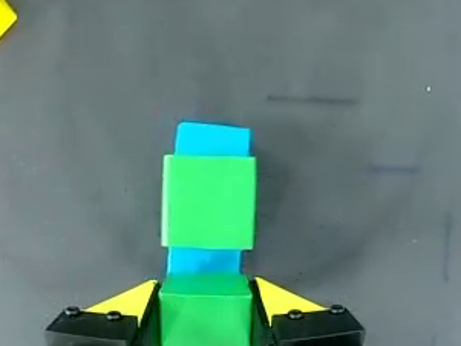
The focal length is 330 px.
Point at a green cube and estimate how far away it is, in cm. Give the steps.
Position in the image: (209, 192)
Edges: (163, 202), (255, 202)
Size in pixels = 255 − 163 = 92 px
Physical size ≈ 2.9 cm
Depth = focal length × physical size / size in pixels = 330 × 2.9 / 92 = 10.4 cm
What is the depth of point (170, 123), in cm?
16.2
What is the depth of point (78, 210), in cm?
16.0
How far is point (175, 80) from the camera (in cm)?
16.3
